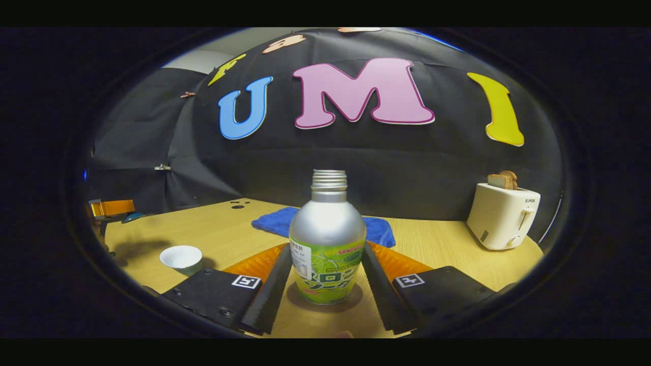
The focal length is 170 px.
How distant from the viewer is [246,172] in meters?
0.564

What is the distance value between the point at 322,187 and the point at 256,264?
8.4 cm

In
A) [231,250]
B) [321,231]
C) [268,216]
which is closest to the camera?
[321,231]

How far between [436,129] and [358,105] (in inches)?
8.35

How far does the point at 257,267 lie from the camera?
0.095m

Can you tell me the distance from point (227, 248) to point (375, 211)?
1.348 ft

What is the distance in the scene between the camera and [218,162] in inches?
21.56

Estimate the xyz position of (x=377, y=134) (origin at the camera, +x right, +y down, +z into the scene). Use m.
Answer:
(0.128, -0.149, 0.372)

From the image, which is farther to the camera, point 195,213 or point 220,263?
point 195,213

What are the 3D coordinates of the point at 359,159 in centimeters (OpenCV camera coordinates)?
(8.8, -8.3, 41.3)

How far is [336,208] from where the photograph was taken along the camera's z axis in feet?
0.385

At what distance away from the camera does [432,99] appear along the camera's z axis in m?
0.282

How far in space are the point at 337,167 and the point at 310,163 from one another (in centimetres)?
8.2

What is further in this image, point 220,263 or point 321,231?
point 220,263

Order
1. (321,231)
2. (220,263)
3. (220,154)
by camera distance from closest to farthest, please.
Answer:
(321,231) → (220,263) → (220,154)

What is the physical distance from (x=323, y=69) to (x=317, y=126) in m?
0.207

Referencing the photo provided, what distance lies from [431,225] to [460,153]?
0.239m

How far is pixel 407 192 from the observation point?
39.9 cm

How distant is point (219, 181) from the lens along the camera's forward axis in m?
0.579

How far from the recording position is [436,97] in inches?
10.81

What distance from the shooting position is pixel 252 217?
475 millimetres

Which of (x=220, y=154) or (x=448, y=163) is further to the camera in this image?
(x=220, y=154)

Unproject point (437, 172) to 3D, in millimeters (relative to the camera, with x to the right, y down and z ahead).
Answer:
(289, -43, 347)
